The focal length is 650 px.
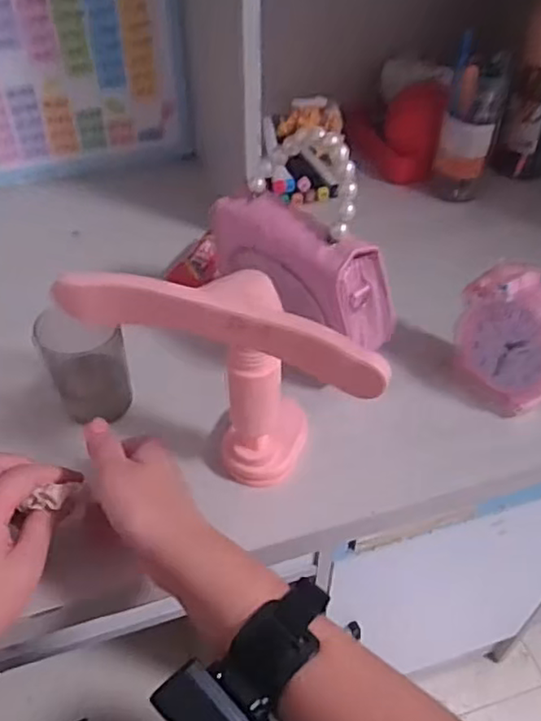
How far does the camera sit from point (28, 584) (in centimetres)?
37.9

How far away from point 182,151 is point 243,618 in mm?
660

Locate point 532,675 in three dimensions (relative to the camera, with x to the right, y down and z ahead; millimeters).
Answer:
(484, 584, 1106)

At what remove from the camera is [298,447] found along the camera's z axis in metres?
0.507

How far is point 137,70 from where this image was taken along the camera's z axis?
79.9cm

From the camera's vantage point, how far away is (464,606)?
1.061 meters

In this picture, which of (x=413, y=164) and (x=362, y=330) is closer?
(x=362, y=330)

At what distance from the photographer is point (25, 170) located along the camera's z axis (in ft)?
2.601

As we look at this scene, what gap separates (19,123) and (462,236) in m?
0.508

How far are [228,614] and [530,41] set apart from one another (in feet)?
2.308

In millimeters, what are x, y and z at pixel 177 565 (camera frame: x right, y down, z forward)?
(-50, 112, 333)

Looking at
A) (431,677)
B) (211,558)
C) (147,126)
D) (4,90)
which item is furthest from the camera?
(431,677)

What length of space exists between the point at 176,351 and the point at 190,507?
0.807 ft

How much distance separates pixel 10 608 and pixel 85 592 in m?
0.076

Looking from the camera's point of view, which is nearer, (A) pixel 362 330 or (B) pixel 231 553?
(B) pixel 231 553

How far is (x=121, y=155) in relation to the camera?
32.70 inches

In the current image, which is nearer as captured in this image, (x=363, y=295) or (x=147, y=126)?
(x=363, y=295)

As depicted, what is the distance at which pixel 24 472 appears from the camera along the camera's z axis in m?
0.409

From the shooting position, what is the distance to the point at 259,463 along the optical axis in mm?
476

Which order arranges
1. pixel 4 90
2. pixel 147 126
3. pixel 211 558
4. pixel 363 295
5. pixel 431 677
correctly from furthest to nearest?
1. pixel 431 677
2. pixel 147 126
3. pixel 4 90
4. pixel 363 295
5. pixel 211 558

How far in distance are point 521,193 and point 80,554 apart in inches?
25.87

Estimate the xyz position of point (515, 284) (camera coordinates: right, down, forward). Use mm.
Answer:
(185, -50, 515)

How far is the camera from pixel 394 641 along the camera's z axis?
1076mm
